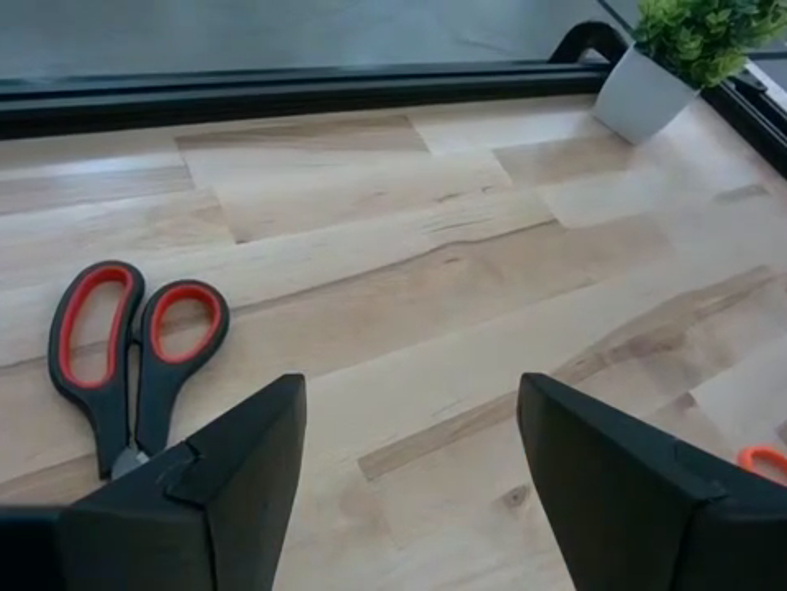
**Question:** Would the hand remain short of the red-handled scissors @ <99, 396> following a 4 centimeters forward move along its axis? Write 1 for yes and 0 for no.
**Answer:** 1

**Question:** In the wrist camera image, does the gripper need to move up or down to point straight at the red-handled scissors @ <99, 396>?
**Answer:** I'd say down.

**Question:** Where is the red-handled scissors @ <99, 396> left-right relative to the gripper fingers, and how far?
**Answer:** Around 12.3 centimeters left.

